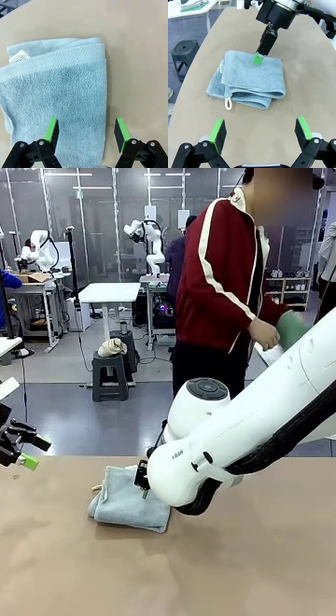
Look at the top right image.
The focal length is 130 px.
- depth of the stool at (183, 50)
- Estimated at 115.3 cm.
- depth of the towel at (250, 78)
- Estimated at 33.3 cm.
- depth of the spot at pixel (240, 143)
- Estimated at 25.5 cm.
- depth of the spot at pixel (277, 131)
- Estimated at 27.5 cm.
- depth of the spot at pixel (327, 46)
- Estimated at 51.2 cm.
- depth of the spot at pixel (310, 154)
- Estimated at 7.4 cm.
